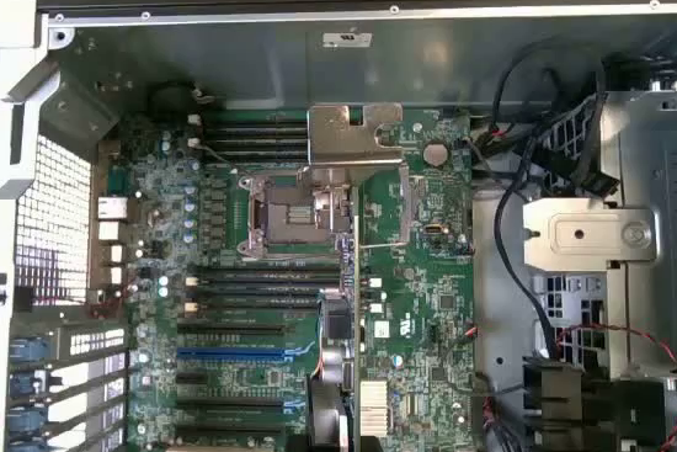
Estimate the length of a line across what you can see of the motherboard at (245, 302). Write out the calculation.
Physical size ≈ 28.8 cm
Edges: (123, 305), (471, 299)
Size in the image = sqrt((471 - 123)^2 + (305 - 299)^2) = 348 px
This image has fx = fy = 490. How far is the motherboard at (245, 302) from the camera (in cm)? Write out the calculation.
Depth = focal length * physical size / size in the image = 490 * 28.8 / 348 = 40.6 cm
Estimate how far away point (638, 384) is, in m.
0.29
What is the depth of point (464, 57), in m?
0.32
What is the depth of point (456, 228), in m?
0.39
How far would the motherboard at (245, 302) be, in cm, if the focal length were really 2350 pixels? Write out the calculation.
Depth = focal length * physical size / size in the image = 2350 * 28.8 / 348 = 194.5 cm
